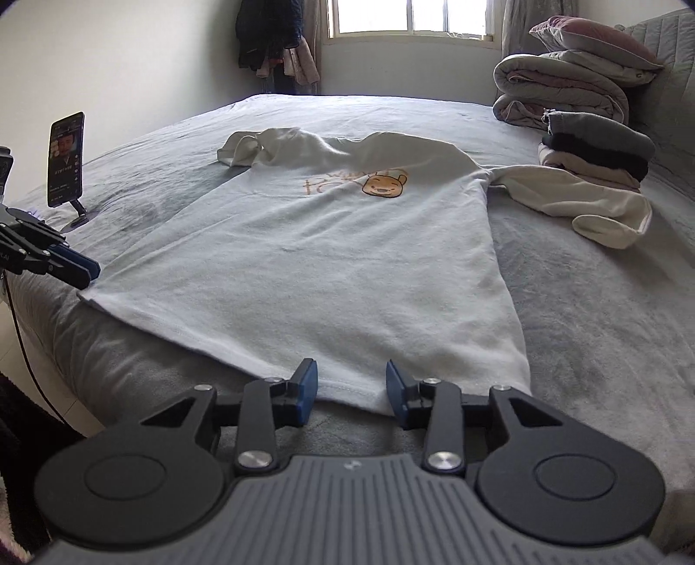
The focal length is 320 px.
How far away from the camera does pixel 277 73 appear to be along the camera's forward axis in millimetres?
2272

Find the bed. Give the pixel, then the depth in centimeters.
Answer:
(608, 347), 16.0 centimeters

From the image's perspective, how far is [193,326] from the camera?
191mm

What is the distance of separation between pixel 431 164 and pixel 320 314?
27.7cm

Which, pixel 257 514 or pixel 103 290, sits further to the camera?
pixel 103 290

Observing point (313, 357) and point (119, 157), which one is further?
point (119, 157)

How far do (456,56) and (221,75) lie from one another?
1.856 metres

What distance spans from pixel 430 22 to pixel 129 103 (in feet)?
7.637

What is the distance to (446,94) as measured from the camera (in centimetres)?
214.4

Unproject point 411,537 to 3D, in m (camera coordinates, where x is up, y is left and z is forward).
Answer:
(-0.036, -0.009, 0.036)

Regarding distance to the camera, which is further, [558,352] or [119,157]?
[119,157]

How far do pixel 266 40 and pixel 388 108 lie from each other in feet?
5.817

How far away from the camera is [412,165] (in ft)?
1.264

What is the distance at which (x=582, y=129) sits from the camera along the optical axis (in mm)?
366

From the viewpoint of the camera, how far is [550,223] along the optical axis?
298 mm

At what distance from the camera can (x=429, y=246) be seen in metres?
0.247

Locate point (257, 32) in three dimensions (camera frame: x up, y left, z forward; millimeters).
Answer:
(2022, 726, 1877)

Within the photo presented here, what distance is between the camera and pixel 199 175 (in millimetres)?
476
